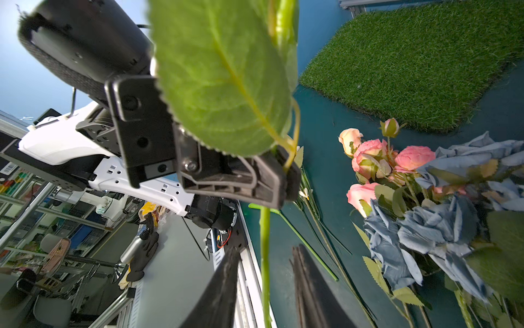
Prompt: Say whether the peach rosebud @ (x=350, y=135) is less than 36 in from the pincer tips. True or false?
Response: True.

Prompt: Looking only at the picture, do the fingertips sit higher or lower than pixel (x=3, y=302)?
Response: Higher.

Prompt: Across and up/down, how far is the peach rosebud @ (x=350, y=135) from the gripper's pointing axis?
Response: Right by 7.4 in and down by 2.2 in.

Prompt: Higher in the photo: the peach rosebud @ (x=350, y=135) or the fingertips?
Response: The peach rosebud @ (x=350, y=135).

